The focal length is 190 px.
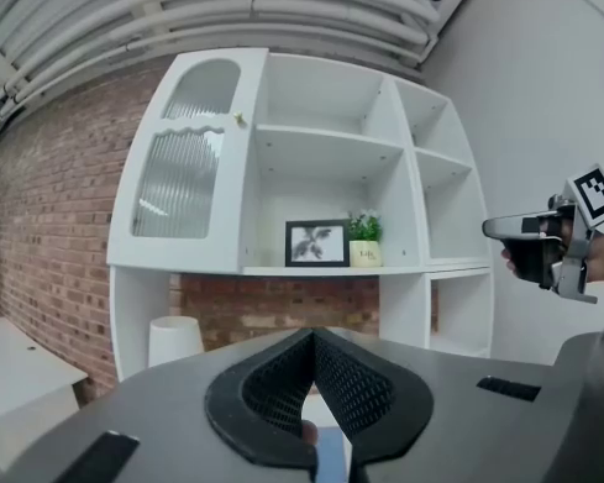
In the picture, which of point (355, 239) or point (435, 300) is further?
point (435, 300)

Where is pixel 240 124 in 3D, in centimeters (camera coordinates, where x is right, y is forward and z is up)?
(-13.6, 35.5, 25.4)

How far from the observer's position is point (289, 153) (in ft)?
1.57

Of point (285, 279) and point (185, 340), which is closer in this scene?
point (185, 340)

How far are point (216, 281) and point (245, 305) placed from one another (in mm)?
130

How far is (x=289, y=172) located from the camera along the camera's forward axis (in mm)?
578

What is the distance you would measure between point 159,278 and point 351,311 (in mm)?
636

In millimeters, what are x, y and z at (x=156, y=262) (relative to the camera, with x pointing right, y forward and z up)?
(-274, 301, -41)

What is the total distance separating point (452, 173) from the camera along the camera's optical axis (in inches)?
19.86

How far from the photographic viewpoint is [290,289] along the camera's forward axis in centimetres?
63.7

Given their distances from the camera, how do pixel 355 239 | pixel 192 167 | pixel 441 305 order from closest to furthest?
pixel 192 167 → pixel 355 239 → pixel 441 305

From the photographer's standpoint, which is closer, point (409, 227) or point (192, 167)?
point (192, 167)

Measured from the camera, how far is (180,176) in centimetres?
33.5

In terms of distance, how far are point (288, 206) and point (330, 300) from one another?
1.184ft

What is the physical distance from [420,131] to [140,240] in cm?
105.3

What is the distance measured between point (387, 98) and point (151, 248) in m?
0.76

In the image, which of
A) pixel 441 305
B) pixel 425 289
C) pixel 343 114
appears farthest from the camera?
pixel 343 114

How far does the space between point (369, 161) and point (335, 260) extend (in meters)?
0.31

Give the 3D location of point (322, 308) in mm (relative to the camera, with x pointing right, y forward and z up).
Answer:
(74, 642, -238)

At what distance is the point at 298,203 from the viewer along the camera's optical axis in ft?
2.01

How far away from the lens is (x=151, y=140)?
0.33 metres

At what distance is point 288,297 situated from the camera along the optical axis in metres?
0.63

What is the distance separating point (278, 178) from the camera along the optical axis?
612 mm
